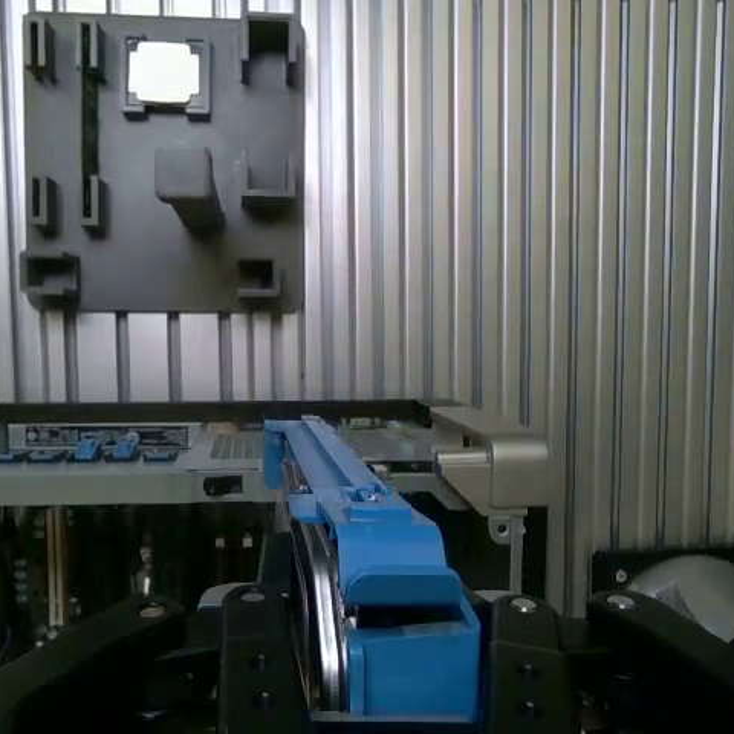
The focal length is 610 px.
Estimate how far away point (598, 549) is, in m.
0.50
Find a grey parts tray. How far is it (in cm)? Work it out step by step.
Pixel: (164, 121)
Opposite edges: (26, 162), (300, 162)
Span in pixels = 300 - 26 = 274 px
Real span ~ 20.2 cm
Distance from the camera = focal length * real span / span in pixels = 610 * 20.2 / 274 = 45.0 cm
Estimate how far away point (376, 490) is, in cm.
15.3
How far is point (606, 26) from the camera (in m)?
0.48
